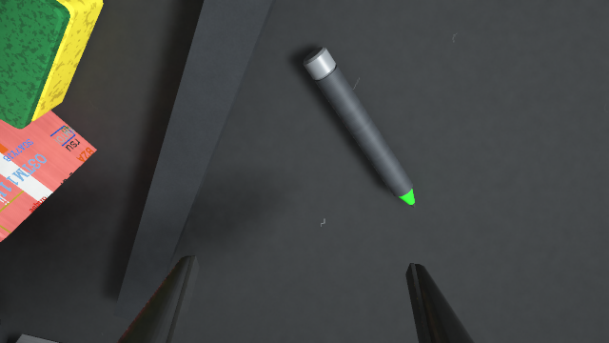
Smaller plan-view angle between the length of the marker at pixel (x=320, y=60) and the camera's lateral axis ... 55°
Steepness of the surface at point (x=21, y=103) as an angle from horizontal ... 0°
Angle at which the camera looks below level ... 55°
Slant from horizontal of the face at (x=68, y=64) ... 90°
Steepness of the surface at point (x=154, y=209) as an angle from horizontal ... 0°
